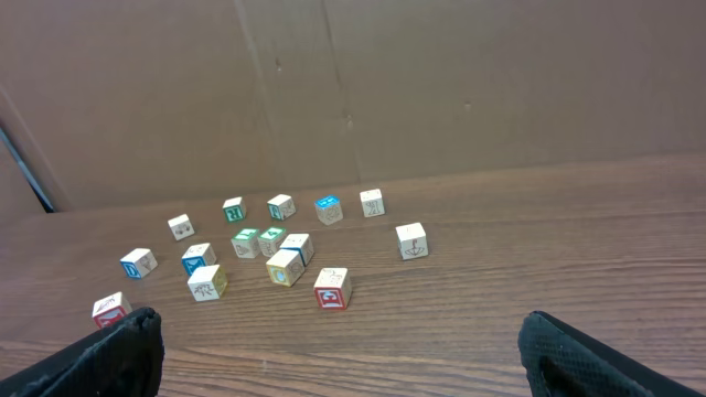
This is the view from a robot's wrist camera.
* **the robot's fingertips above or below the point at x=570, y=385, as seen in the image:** above
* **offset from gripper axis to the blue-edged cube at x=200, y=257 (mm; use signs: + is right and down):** (-201, 198)
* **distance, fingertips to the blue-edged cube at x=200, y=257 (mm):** 430
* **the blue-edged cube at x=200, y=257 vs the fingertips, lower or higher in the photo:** higher
